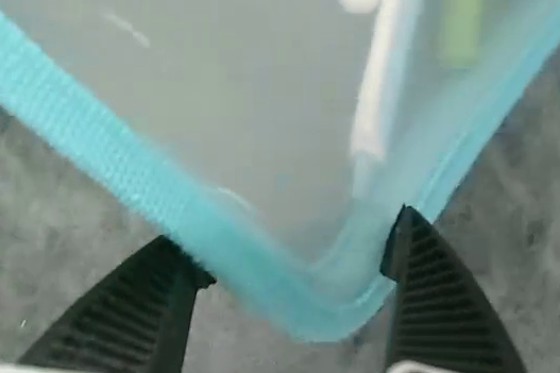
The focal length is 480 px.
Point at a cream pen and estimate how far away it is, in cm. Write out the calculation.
Pixel: (390, 60)
Edges: (372, 40), (410, 48)
Size in pixels = sqrt((410 - 372)^2 + (48 - 40)^2) = 39 px
Real size: about 1.2 cm
Depth = focal length * real size / size in pixels = 480 * 1.2 / 39 = 14.8 cm
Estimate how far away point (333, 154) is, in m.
0.159
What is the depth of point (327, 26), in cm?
16.2
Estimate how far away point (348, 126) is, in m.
0.159
